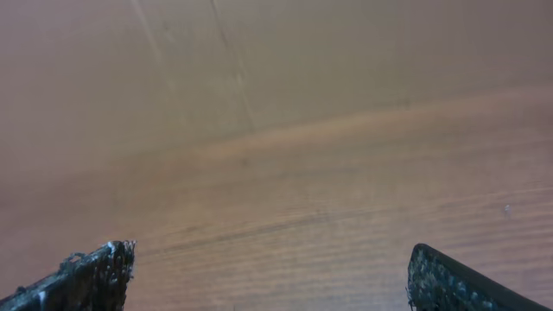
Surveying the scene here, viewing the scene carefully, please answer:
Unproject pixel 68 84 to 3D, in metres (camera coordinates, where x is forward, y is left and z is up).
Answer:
(0.585, 0.433, 0.147)

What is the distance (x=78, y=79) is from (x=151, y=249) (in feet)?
1.39

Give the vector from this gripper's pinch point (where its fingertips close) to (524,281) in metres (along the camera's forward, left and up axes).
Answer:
(0.126, -0.198, -0.066)

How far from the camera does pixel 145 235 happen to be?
15.71 inches

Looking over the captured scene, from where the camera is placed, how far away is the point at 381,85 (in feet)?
1.65

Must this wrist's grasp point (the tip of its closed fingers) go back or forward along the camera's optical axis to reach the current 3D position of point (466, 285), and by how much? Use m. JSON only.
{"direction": "back", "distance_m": 0.025}

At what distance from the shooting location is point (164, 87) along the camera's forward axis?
1.839 feet

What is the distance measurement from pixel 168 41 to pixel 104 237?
351 millimetres

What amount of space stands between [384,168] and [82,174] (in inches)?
25.89

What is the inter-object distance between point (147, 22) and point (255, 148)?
11.69 inches

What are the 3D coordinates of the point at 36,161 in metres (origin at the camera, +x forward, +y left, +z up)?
(0.715, 0.611, -0.021)

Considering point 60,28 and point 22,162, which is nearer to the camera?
point 60,28

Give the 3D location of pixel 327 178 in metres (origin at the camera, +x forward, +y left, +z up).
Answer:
(0.395, -0.074, -0.034)

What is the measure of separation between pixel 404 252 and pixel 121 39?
0.57 meters

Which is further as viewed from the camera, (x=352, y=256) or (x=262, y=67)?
(x=262, y=67)

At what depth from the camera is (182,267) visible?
1.082 feet

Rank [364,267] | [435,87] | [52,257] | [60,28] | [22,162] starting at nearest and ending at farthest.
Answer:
[364,267], [52,257], [435,87], [60,28], [22,162]

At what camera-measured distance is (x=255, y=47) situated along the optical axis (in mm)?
499

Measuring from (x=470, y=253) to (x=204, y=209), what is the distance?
12.70 inches

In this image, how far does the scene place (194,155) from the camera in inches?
22.57

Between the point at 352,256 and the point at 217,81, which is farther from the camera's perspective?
the point at 217,81

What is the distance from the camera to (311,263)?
0.29m

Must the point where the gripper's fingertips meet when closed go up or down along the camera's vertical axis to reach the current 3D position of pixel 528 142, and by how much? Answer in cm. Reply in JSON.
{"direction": "up", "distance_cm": 4.8}

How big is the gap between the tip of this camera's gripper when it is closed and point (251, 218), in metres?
0.28

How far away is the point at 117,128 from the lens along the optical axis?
0.63 meters

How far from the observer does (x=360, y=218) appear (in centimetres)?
31.8

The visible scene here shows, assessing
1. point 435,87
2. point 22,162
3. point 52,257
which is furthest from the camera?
point 22,162
